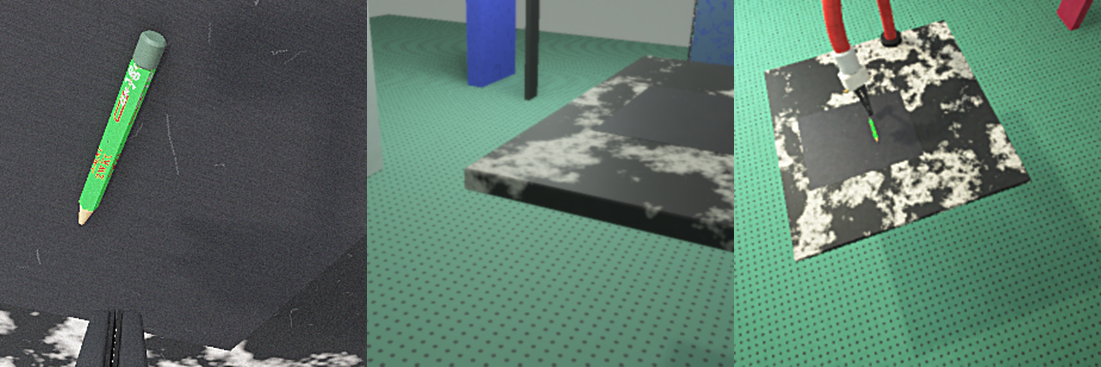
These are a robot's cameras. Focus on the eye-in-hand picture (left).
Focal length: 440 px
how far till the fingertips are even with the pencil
~6.4 centimeters
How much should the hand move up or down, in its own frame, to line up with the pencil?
up by 4.0 centimeters
